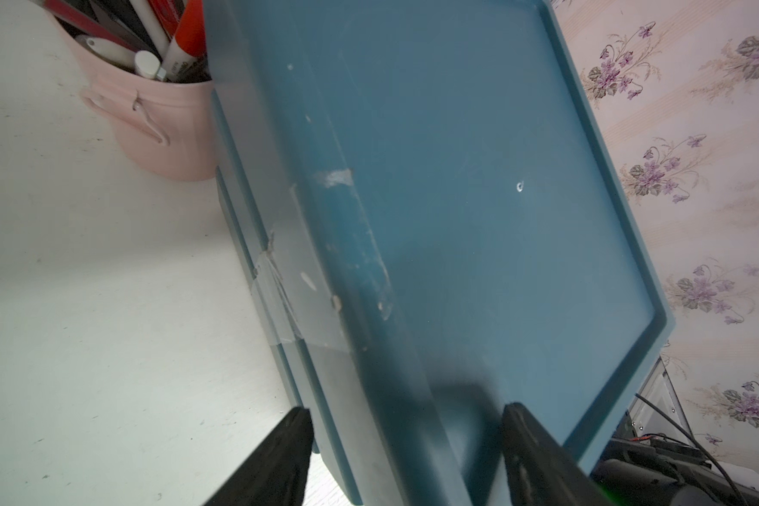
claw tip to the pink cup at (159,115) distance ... 8.5 inches.
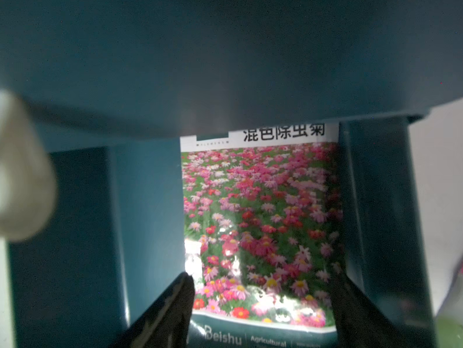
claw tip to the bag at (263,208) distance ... 1.9 inches.
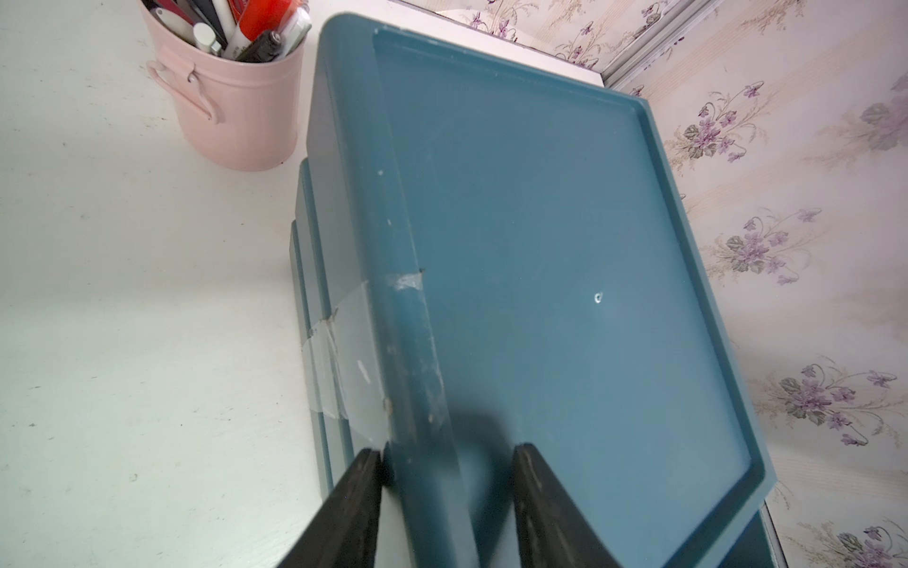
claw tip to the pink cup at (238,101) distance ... 9.8 inches.
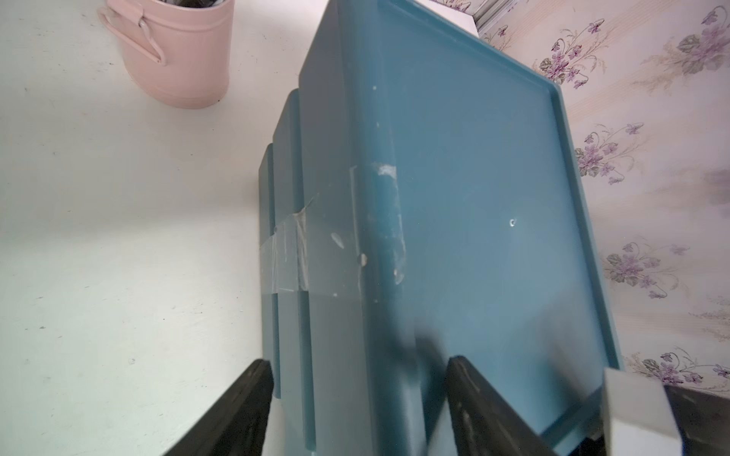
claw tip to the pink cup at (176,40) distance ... 9.8 inches.
